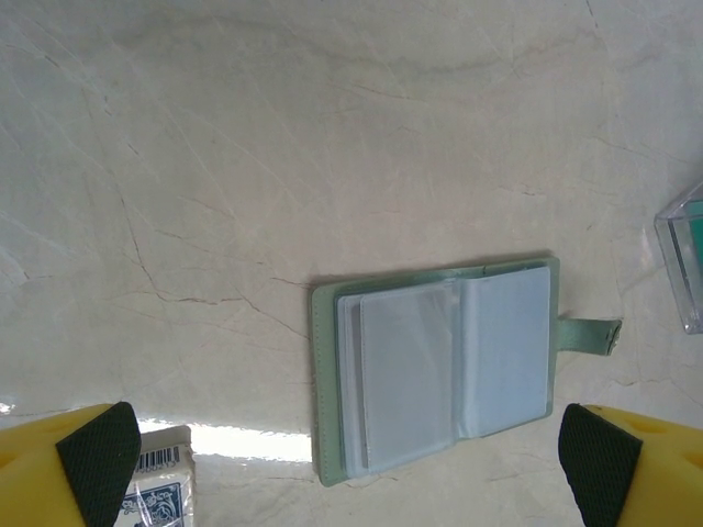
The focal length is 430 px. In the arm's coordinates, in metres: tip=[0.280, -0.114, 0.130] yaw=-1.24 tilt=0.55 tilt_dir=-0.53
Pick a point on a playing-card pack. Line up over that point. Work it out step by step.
Playing-card pack: at (163, 489)
Spot straight below the gripper: (241, 319)
Offset right in the picture ≈ -0.037 m
Offset up in the picture ≈ -0.062 m
Picture right, in the arm's axes = (cos(yaw), sin(yaw)) = (cos(-1.24), sin(-1.24)) = (0.325, -0.946)
Picture up, in the arm's axes = (-sin(yaw), cos(yaw)) = (0.946, 0.325)
Move = offset right × picture right + offset up × picture up = -0.037 × (0.325, -0.946) + (-0.062) × (0.946, 0.325) = (-0.071, 0.015) m
Target = tip + move = (0.280, -0.114) + (-0.071, 0.015) = (0.209, -0.099) m
Length of the move = √((-0.071)² + 0.015²) = 0.073 m
Lined up before moving (within 0.02 m)? 0.073 ≥ 0.02, so no
